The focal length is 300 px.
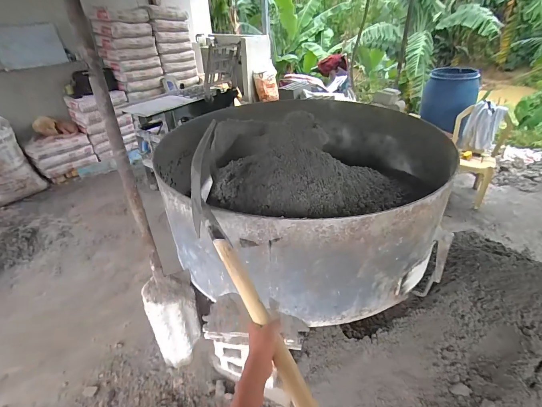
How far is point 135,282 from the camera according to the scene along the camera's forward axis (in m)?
2.049

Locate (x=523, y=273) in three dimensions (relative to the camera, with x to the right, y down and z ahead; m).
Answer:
(1.151, 0.317, 1.363)

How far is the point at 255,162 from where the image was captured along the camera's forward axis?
1.039 meters

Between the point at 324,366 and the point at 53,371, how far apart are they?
137.6cm

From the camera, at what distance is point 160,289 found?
125.5 centimetres

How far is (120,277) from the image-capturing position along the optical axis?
2.078 meters

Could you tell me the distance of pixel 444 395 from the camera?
1.149 m

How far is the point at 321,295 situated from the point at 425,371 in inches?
22.98

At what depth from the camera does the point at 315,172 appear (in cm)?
106.7

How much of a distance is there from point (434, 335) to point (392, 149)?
101.3 centimetres

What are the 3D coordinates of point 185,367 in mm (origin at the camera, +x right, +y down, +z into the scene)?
(-418, 801, 1460)

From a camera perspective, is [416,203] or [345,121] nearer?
[416,203]

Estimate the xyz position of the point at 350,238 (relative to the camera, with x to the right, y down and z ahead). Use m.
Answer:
(0.240, 0.108, 0.907)

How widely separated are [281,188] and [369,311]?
0.598 m

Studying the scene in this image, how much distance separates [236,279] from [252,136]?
97.9 centimetres

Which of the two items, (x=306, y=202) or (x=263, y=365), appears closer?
(x=263, y=365)

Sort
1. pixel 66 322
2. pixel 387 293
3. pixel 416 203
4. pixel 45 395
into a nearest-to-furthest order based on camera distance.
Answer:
1. pixel 416 203
2. pixel 387 293
3. pixel 45 395
4. pixel 66 322

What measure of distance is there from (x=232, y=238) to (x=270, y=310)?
33.2cm

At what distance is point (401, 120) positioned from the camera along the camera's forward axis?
5.594ft

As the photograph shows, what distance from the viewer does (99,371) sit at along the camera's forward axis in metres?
1.540

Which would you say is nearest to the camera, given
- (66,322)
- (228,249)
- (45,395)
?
(228,249)

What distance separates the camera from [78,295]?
1.923 metres

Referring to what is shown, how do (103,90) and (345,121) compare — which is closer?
(103,90)
